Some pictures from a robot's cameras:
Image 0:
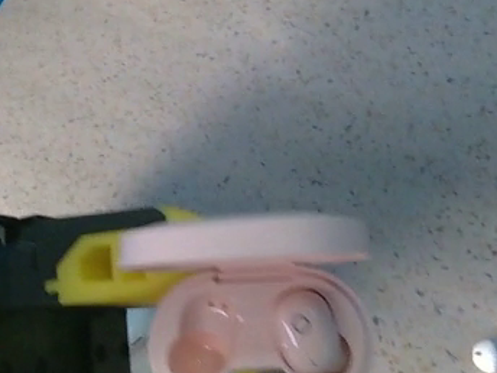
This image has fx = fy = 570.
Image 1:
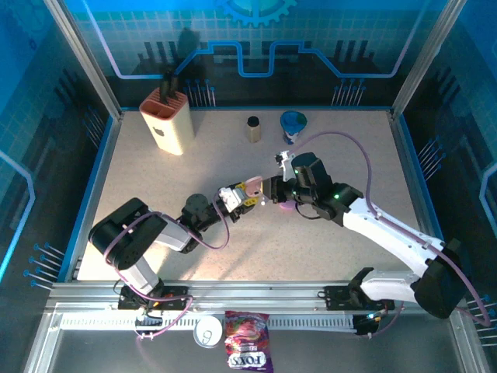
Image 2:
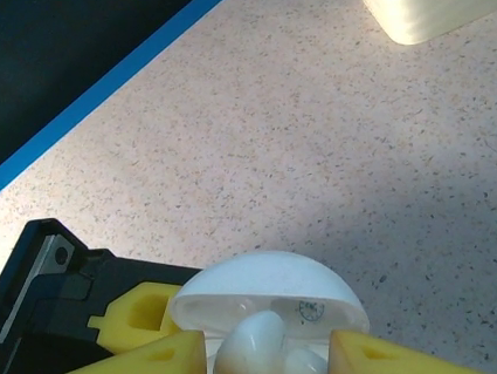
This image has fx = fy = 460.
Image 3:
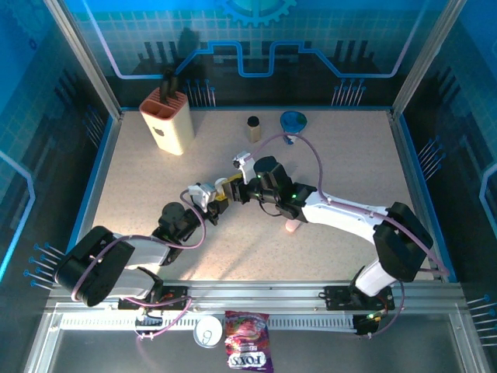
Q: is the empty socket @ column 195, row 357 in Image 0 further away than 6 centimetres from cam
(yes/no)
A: yes
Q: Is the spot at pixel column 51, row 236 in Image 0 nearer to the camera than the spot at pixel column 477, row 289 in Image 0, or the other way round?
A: the spot at pixel column 51, row 236 in Image 0
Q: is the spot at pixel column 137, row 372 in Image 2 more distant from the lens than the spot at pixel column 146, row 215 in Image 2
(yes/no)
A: no
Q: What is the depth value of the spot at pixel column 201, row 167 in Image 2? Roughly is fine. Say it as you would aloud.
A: forty-one centimetres
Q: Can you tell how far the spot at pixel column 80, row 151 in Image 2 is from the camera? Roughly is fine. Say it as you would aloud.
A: fifty-one centimetres
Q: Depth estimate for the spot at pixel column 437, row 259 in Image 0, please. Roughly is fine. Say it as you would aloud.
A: twenty-nine centimetres
